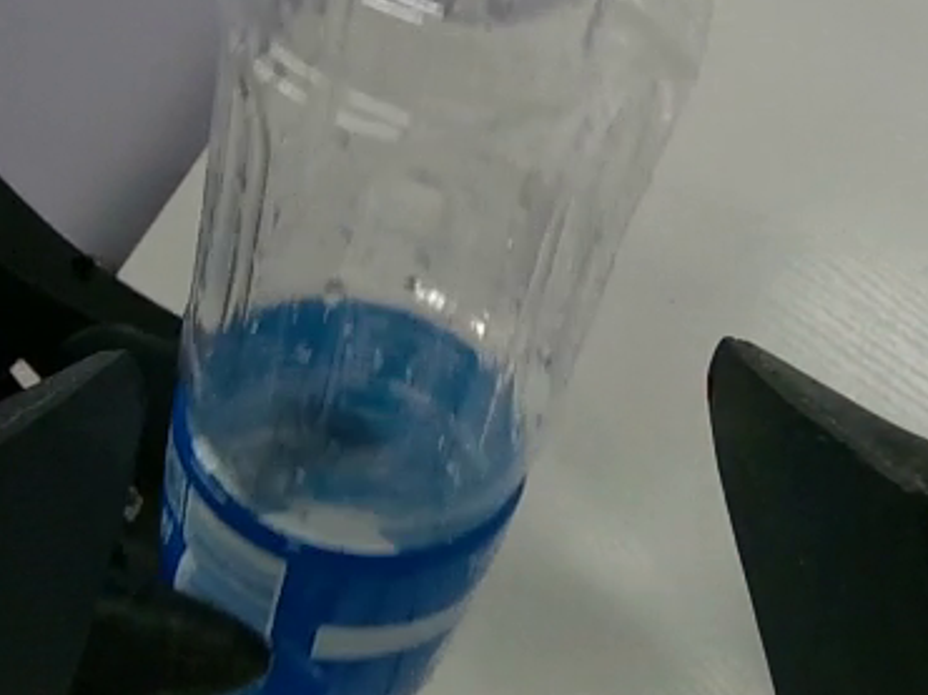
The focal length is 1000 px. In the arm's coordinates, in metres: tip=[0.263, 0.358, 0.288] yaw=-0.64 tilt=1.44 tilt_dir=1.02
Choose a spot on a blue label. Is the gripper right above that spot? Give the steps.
Blue label: at (357, 623)
Going straight down, the gripper lands at: (903, 613)
Gap right in the image: about -0.034 m
Gap up in the image: about -0.030 m
Image right, in the arm's axes = (cos(yaw), sin(yaw)) = (cos(-0.64), sin(-0.64)) = (0.802, -0.597)
Image up, in the arm's axes = (-sin(yaw), cos(yaw)) = (0.597, 0.802)
Move = gap right * image right + gap up * image up = -0.034 * (0.802, -0.597) + (-0.030) * (0.597, 0.802) = (-0.045, -0.004) m
New position = tip + move = (0.263, 0.358) + (-0.045, -0.004) = (0.218, 0.354) m
Length of the move = sqrt((-0.045)^2 + (-0.004)^2) = 0.045 m
Lined up (within 0.02 m)? 0.045 >= 0.02, so no
